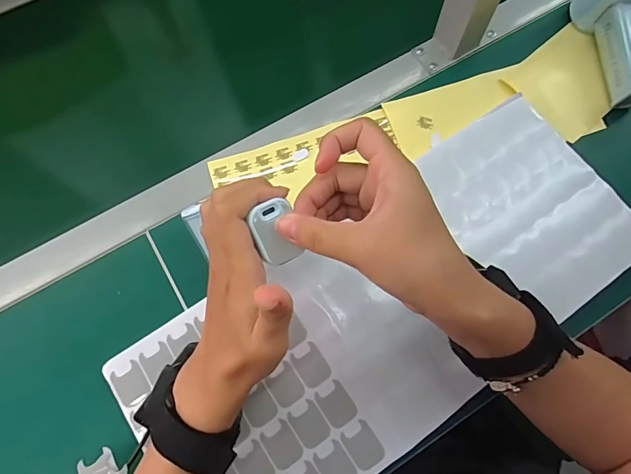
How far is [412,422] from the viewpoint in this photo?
32.8 centimetres

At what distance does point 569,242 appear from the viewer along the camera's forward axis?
0.373 metres

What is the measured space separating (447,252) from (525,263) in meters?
0.185

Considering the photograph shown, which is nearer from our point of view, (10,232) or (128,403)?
(128,403)

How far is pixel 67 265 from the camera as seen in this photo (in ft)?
1.318

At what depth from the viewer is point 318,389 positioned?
1.109 ft

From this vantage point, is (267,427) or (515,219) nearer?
(267,427)

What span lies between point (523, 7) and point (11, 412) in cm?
77.6

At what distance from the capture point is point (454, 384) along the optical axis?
328mm

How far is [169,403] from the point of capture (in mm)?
274

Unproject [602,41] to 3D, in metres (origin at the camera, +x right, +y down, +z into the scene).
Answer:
(0.311, -0.211, 0.423)

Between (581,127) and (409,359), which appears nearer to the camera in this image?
(409,359)

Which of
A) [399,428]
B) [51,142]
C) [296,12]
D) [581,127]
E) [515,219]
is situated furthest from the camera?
[51,142]

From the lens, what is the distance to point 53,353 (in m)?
0.380

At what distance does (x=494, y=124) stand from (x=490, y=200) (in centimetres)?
8.2

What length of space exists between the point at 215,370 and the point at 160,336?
0.118m

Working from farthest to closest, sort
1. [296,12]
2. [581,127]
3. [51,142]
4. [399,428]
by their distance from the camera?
1. [51,142]
2. [296,12]
3. [581,127]
4. [399,428]

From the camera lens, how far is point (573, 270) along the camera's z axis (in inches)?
14.57

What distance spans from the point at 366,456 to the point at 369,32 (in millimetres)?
751

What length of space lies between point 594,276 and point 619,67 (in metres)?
0.224

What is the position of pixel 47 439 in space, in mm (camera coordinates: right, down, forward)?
(-235, 179, 367)

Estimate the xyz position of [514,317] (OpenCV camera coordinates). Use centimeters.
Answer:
(11.5, 4.7, 23.1)

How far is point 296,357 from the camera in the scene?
1.131 ft
